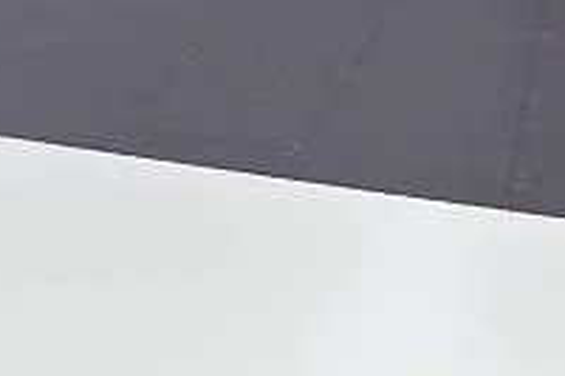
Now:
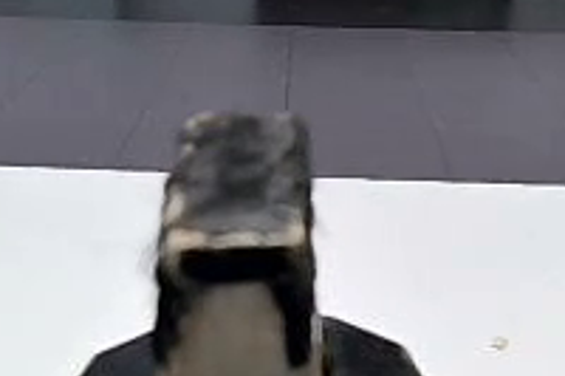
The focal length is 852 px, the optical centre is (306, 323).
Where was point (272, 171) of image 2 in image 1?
moved
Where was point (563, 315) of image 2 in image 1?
out of view
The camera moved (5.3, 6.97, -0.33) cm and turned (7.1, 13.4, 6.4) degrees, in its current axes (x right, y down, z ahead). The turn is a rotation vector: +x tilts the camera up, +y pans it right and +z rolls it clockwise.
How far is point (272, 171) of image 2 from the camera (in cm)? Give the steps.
Match in image 1: it moved, so can't triangulate
Estimated depth ≈ 6.9 cm
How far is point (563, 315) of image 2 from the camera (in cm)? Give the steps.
Match in image 1: out of view, so can't triangulate
Estimated depth ≈ 34.9 cm
